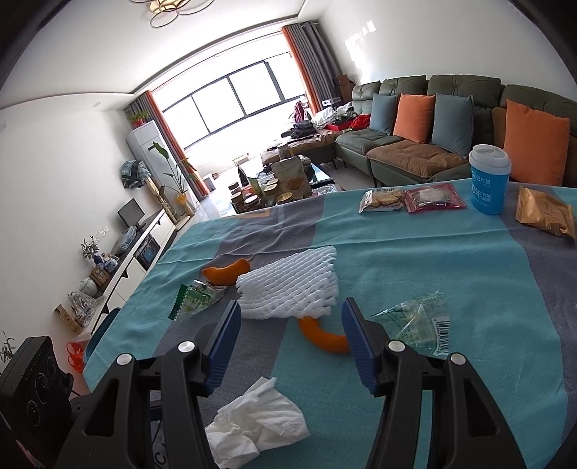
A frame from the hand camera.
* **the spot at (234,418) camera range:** 12 centimeters
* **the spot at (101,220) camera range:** 182 centimeters
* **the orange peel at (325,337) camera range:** 16 centimeters
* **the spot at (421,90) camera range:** 125 centimeters
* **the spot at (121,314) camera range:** 32 centimeters
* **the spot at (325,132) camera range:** 233 centimeters
